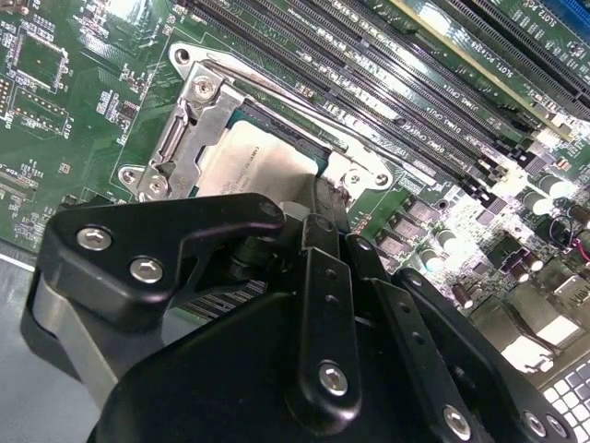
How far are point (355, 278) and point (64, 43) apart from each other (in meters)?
0.136

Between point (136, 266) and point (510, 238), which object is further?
point (510, 238)

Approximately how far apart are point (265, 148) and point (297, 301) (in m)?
0.077

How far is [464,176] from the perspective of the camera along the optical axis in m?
0.157

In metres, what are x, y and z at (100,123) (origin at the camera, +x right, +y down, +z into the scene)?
(-0.079, -0.039, 0.149)

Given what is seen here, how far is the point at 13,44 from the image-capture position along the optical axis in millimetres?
135

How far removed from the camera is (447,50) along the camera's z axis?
0.136 metres

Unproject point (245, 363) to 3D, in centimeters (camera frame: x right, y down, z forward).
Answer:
(-0.9, 2.7, 6.9)

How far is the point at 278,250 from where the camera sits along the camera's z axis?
0.117 meters

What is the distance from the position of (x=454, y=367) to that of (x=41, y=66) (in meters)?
0.178

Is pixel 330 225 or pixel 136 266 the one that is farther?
pixel 330 225

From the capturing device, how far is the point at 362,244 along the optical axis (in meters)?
0.134

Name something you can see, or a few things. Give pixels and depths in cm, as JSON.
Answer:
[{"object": "cpu", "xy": [251, 166], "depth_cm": 15.0}]

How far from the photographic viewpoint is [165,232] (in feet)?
0.278

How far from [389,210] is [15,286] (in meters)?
0.174

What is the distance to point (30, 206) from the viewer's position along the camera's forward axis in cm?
16.6

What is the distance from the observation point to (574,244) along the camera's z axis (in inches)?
6.20

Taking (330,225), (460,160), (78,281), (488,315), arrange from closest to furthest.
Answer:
(78,281) → (330,225) → (460,160) → (488,315)
